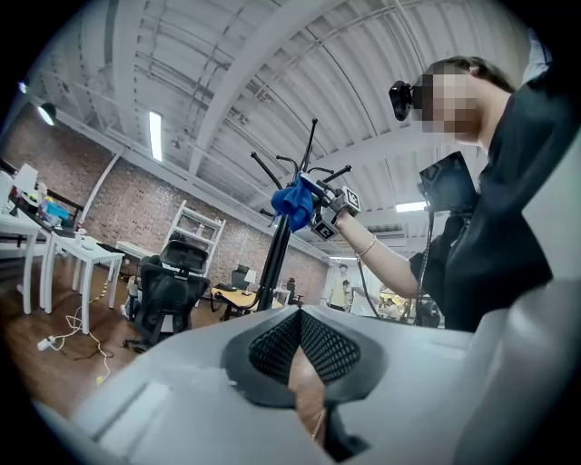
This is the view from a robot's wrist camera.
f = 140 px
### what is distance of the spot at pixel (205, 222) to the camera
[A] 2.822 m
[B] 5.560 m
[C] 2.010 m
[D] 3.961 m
[A] 2.822 m

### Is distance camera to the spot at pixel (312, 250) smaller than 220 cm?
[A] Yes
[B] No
[B] No

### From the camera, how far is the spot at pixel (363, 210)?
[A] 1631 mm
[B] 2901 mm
[B] 2901 mm

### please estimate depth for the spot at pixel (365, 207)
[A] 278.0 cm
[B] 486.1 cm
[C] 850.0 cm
[A] 278.0 cm

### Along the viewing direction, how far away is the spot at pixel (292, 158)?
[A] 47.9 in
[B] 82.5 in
[B] 82.5 in

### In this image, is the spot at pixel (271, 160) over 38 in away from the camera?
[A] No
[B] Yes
[B] Yes

